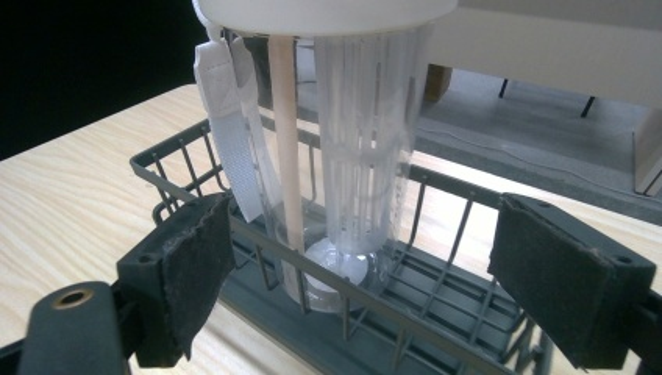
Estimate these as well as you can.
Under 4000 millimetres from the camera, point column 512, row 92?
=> Yes
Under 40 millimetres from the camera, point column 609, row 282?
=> No
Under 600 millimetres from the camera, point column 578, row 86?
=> No
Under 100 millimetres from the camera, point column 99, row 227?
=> No
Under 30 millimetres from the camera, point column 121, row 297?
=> No
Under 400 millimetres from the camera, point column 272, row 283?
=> Yes
